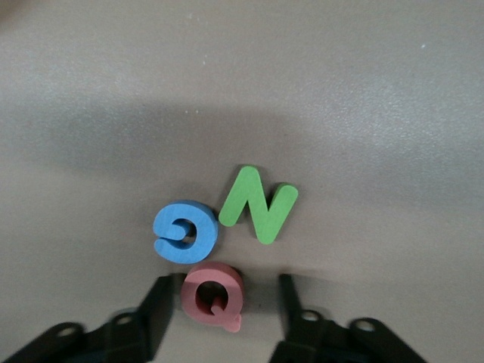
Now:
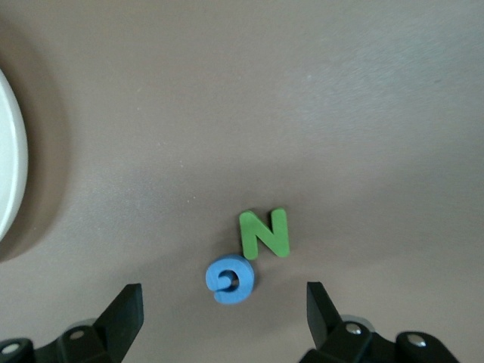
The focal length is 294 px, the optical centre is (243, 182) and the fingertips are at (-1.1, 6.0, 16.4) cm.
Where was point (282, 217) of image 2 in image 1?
[291, 198]
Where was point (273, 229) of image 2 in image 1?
[271, 205]
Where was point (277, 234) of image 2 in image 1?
[272, 213]
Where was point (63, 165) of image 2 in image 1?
out of view
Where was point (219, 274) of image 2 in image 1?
[175, 220]
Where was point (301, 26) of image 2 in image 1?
out of view
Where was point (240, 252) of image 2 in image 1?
[214, 209]
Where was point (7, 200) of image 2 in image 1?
out of view
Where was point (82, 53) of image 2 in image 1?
out of view
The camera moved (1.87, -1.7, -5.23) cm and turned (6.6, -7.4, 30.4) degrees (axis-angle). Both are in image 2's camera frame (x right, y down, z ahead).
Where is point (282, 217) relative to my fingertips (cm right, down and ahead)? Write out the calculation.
Match in image 1: (291, 198)
Lens distortion: small
With the camera's turn undone = (291, 198) rotated by (-6.6, 7.4, -30.4) degrees = (340, 194)
Shift in x = 340 - 282 = 58 px
Pixels from centre = 340 - 243 = 97 px
Depth = (focal length * move right - pixels from centre * move ahead) / shift = (294 * 1.87 - 97 * (-5.23)) / 58 = (549.78 - (-507.31)) / 58 = 1057.09 / 58 = 18.2 cm
Right of the camera = (x - centre x) * depth / focal length = (282 - 243) * 18.2 / 294 = 2.4 cm
Down from the camera = (y - centre y) * depth / focal length = (217 - 182) * 18.2 / 294 = 2.2 cm
Offset = (right, down, depth) - fingertips = (2.4, 2.2, 18.2) - (-1.1, 6.0, 16.4) = (3.5, -3.8, 1.8) cm
Between the fingers? no
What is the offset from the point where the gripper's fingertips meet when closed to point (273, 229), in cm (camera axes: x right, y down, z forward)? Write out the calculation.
Match in image 1: (271, 205)
Lens distortion: small
With the camera's turn undone = (271, 205) rotated by (-6.6, 7.4, -30.4) degrees = (326, 211)
Shift in x = 326 - 273 = 53 px
Pixels from centre = 326 - 243 = 83 px
Depth = (focal length * move right - pixels from centre * move ahead) / shift = (294 * 1.87 - 83 * (-5.23)) / 53 = (549.78 - (-434.09)) / 53 = 983.87 / 53 = 18.6 cm
Right of the camera = (x - centre x) * depth / focal length = (273 - 243) * 18.6 / 294 = 1.9 cm
Down from the camera = (y - centre y) * depth / focal length = (229 - 182) * 18.6 / 294 = 3.0 cm
Offset = (right, down, depth) - fingertips = (1.9, 3.0, 18.6) - (-1.1, 6.0, 16.4) = (3.0, -3.0, 2.2) cm
Between the fingers? no
